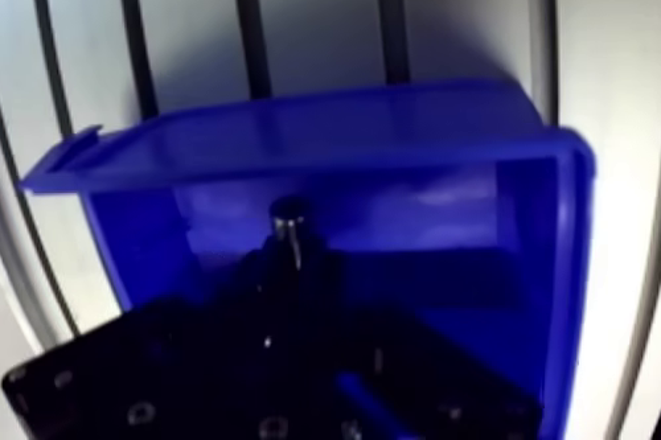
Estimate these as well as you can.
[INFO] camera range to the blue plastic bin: 18.3 centimeters
